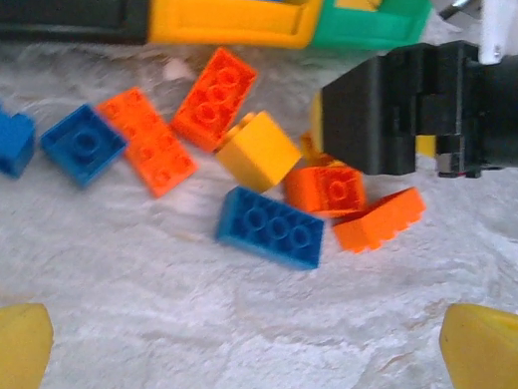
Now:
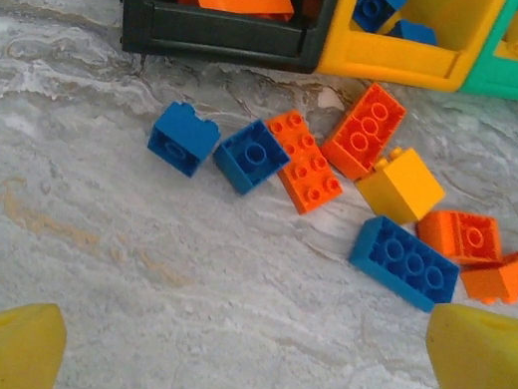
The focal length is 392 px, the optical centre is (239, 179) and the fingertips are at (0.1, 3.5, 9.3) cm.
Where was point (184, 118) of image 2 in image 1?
out of view
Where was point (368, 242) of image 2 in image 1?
[229, 216]
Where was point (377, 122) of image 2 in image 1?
[225, 89]
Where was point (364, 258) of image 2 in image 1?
[227, 233]
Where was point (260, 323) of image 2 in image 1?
[121, 323]
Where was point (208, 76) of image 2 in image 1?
[28, 60]
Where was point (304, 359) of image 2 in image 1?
[175, 349]
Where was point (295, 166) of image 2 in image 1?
[139, 148]
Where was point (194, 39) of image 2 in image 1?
out of view
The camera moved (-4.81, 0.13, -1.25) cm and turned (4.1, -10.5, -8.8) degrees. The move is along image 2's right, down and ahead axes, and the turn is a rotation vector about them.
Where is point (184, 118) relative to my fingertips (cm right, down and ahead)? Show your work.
Same point in image 1: out of view, so can't triangulate
Estimated depth ≈ 20.8 cm
Right of the camera = (x − centre x) × depth / focal length = (184 − 239) × 20.8 / 392 = -2.9 cm
Down from the camera = (y − centre y) × depth / focal length = (118 − 179) × 20.8 / 392 = -3.2 cm
Offset = (right, down, depth) − fingertips = (-2.9, -3.2, 20.8) − (0.1, 3.5, 9.3) = (-3.0, -6.7, 11.5) cm
Would the fingertips close on that exact spot? no
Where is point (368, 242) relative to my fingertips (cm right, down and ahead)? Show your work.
Same point in image 1: (229, 216)
Lens distortion: small
With the camera's turn undone = (229, 216) rotated by (-4.1, 10.5, 8.8) degrees = (293, 249)
Parallax in x = 293 − 368 = -75 px
Pixels from centre = 293 − 239 = 54 px
Depth = (focal length × move right − pixels from centre × move ahead) / parallax = (392 × (-4.81) − 54 × (-1.25)) / (-75) = (-1885.52 − (-67.5)) / (-75) = -1818.02 / (-75) = 24.2 cm
Right of the camera = (x − centre x) × depth / focal length = (368 − 239) × 24.2 / 392 = 8.0 cm
Down from the camera = (y − centre y) × depth / focal length = (242 − 179) × 24.2 / 392 = 3.9 cm
Offset = (right, down, depth) − fingertips = (8.0, 3.9, 24.2) − (0.1, 3.5, 9.3) = (7.9, 0.4, 14.9) cm
Would the fingertips close on that exact spot? no
